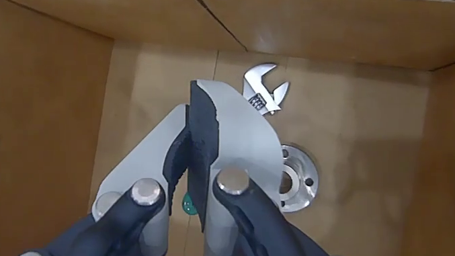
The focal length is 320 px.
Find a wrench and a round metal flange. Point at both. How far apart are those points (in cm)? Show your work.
Wrench: pixel (267, 103), depth: about 27.6 cm
Round metal flange: pixel (300, 181), depth: about 26.3 cm
Offset across the image: about 6.9 cm
Depth offset = 27.6 - 26.3 = 1.3 cm
Straight-line distance = sqrt(offset across the image^2 + depth offset^2) = sqrt(6.9^2 + 1.3^2) = 7.0 cm
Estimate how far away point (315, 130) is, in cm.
26.9
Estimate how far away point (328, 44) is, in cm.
20.6
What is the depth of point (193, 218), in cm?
31.1
